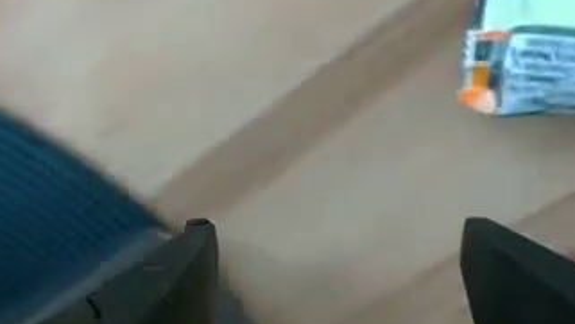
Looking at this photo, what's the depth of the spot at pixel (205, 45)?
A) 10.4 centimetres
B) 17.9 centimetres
B
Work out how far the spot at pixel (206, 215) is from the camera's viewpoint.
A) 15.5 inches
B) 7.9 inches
B
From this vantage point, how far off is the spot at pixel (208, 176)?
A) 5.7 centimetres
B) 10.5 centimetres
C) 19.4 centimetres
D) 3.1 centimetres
C
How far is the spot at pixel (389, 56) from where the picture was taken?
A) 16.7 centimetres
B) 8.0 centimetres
A
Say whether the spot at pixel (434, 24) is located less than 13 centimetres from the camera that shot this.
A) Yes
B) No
B
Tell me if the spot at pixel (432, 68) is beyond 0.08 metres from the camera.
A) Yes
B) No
A
